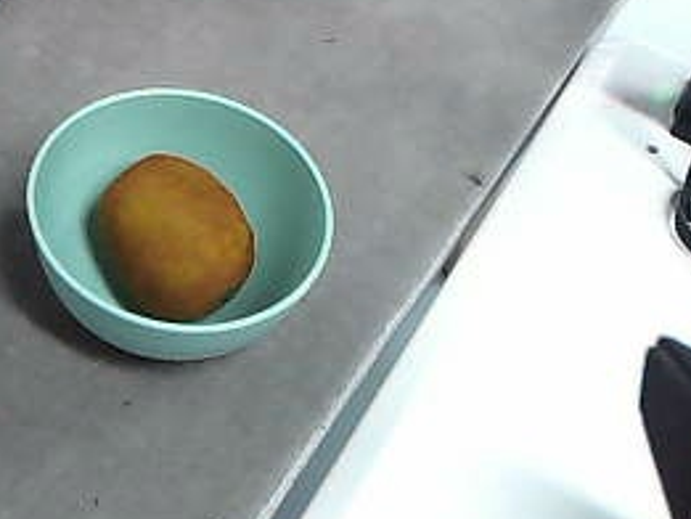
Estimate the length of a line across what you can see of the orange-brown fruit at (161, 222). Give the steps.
True span ≈ 6.7 cm
Edges: (127, 171), (218, 307)
Apparent span = √((218 - 127)² + (307 - 171)²) = 164 px
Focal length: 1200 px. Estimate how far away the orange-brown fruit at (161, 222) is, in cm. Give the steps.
Depth = focal length × true span / apparent span = 1200 × 6.7 / 164 = 49.0 cm
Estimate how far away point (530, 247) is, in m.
0.54
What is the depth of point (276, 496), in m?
0.44
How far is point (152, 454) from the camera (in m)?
0.45
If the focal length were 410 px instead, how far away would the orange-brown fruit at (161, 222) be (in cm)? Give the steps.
Depth = focal length × true span / apparent span = 410 × 6.7 / 164 = 16.8 cm
